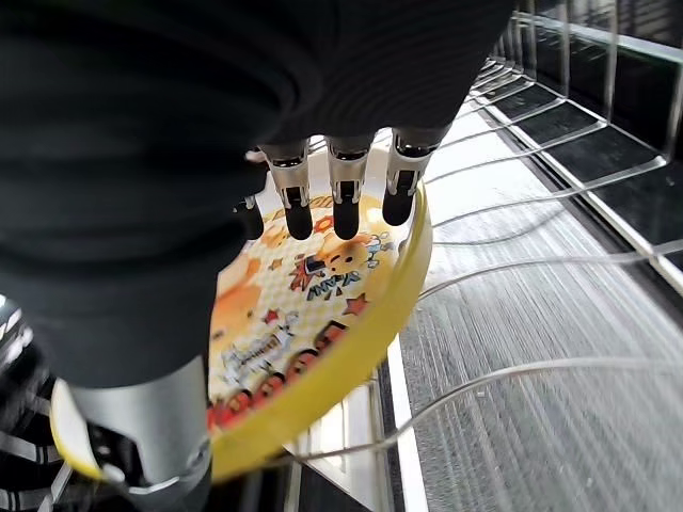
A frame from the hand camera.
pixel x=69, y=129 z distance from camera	0.044m
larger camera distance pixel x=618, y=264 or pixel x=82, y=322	Pixel x=618, y=264
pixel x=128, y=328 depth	0.063m
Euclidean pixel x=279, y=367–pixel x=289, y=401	0.039m
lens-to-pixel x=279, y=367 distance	0.161m
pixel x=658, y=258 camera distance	0.208m
